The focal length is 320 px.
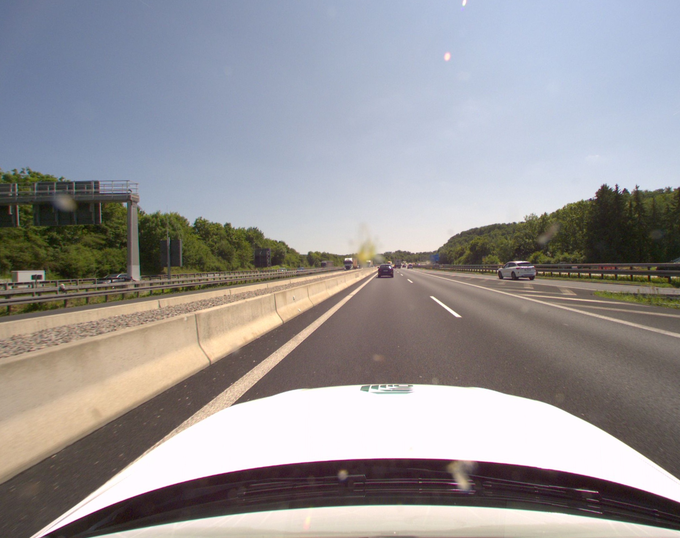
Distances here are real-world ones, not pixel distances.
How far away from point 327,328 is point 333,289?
9285mm

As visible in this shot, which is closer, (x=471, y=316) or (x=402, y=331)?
(x=402, y=331)

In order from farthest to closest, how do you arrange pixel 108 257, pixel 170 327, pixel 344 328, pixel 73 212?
pixel 108 257, pixel 73 212, pixel 344 328, pixel 170 327

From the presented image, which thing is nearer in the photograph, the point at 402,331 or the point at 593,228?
the point at 402,331

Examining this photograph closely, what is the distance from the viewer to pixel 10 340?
503 cm

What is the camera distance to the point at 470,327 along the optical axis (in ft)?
23.6

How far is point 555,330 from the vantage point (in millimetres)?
6566

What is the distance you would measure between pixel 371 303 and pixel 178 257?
2521cm

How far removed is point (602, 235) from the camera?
67393 mm

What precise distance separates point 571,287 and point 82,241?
57.3 meters

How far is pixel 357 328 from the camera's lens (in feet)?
25.3

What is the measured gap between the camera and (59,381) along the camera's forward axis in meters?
3.31

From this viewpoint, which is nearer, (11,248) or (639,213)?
(11,248)

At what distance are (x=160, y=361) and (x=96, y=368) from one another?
91cm

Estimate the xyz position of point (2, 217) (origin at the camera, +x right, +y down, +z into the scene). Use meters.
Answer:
(-27.19, -4.25, 30.45)

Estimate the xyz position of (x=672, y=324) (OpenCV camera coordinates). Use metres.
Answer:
(7.75, 1.29, 6.63)

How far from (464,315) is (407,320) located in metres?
1.70

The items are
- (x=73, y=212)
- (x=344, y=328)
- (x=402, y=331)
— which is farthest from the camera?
(x=73, y=212)

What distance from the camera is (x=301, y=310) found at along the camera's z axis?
1067 centimetres

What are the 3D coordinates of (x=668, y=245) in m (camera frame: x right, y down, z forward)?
(67.63, -4.75, 58.18)

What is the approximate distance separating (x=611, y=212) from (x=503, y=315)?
3187 inches

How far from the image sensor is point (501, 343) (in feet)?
18.6

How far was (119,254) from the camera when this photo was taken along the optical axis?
52.3m
